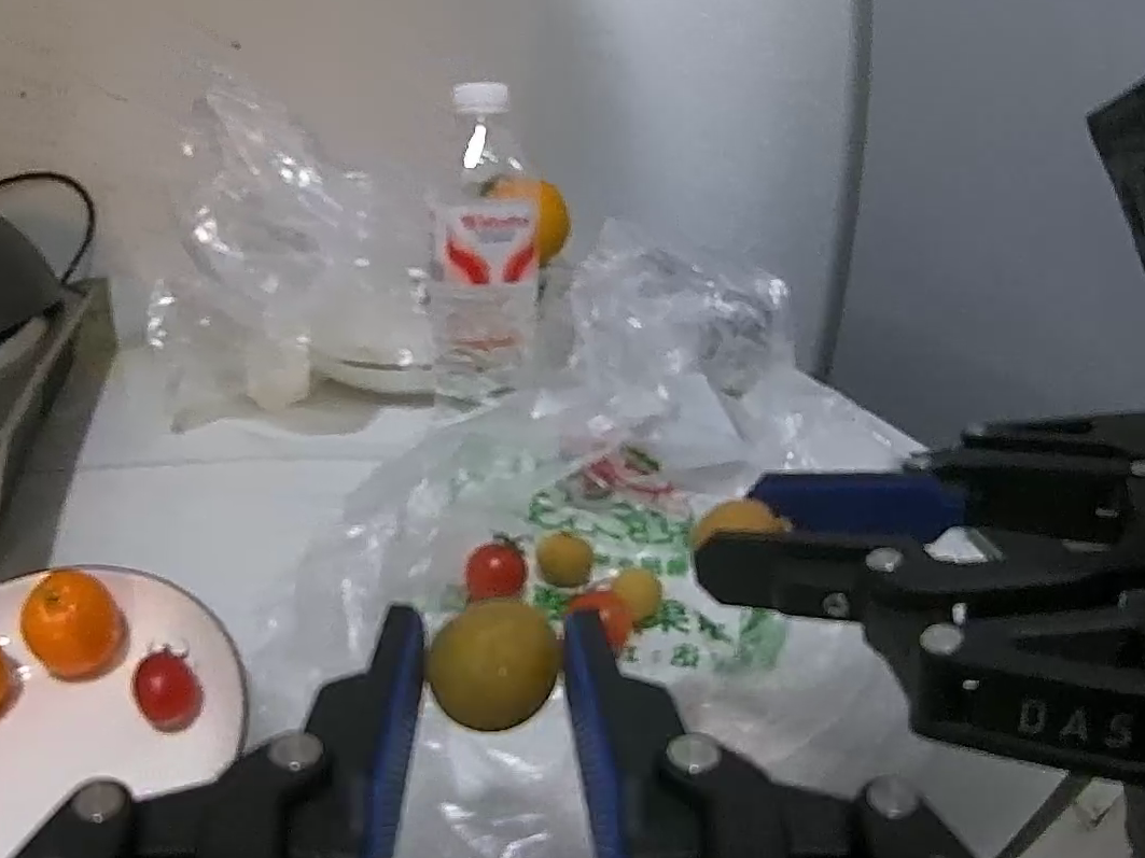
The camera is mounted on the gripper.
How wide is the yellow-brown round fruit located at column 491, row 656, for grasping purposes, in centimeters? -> Roughly 2.5 cm.
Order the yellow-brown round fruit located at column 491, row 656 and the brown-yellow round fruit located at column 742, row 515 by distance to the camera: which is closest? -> The nearer one is the yellow-brown round fruit.
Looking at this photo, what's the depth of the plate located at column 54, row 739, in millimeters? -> Roughly 198 mm.
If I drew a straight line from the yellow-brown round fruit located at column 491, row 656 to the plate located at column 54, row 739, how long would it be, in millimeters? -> Estimated: 202 mm.
